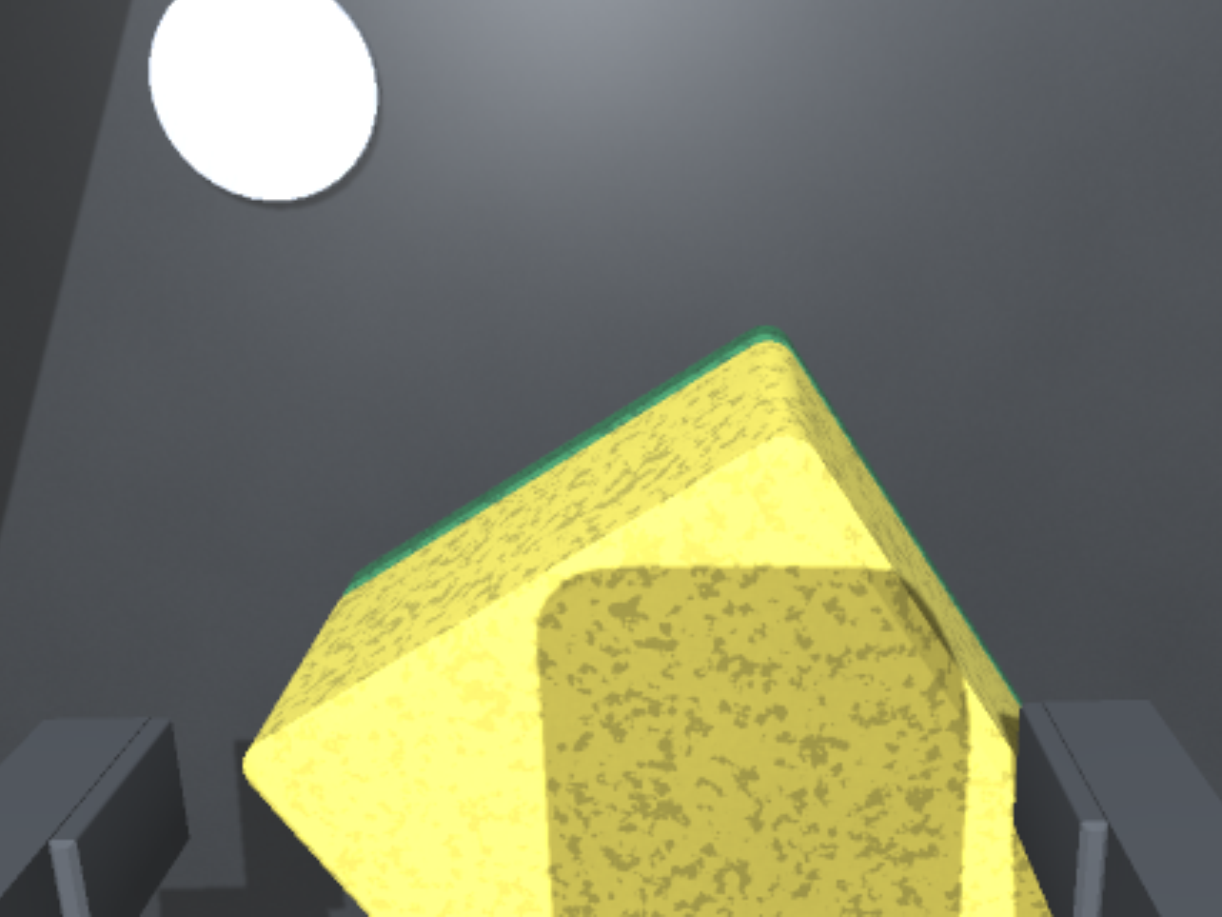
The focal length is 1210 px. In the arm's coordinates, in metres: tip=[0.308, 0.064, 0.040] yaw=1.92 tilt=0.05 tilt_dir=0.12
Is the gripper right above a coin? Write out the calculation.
Coin: pixel (264, 84)
Going straight down, the gripper lands at: (599, 763)
Offset right in the image ~ -0.038 m
Offset up in the image ~ 0.061 m
Image right, in the arm's axes = (cos(yaw), sin(yaw)) = (cos(1.92), sin(1.92)) = (-0.342, 0.940)
Image up, in the arm's axes = (-sin(yaw), cos(yaw)) = (-0.940, -0.342)
Move = offset right * image right + offset up * image up = -0.038 * (-0.342, 0.940) + 0.061 * (-0.940, -0.342) = (-0.044, -0.057) m
Goal = tip + move = (0.308, 0.064) + (-0.044, -0.057) = (0.264, 0.007) m
Length of the move = sqrt((-0.044)**2 + (-0.057)**2) = 0.072 m
Lined up (within 0.02 m)? 0.072 >= 0.02, so no
